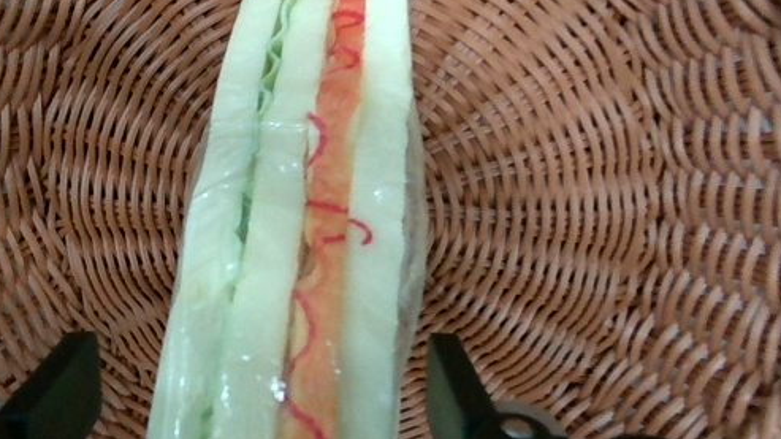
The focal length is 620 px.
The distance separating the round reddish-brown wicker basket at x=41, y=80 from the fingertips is 12 cm.
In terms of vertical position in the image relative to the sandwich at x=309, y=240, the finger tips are further down.
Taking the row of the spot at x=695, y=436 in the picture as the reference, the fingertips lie above it.
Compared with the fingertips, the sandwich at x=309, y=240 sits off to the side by 1 cm to the right.
